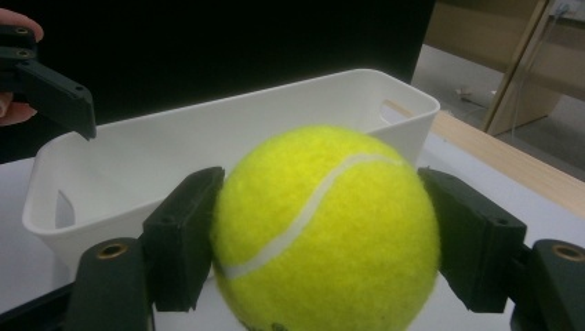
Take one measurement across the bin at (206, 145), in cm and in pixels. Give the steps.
Real size ≈ 28.0 cm
Opposite edges: (22, 222), (417, 89)
Size in pixels = √((417 − 22)² + (222 − 89)²) = 417 px
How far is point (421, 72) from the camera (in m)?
2.29
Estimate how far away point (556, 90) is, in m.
1.28
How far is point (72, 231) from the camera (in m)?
0.14
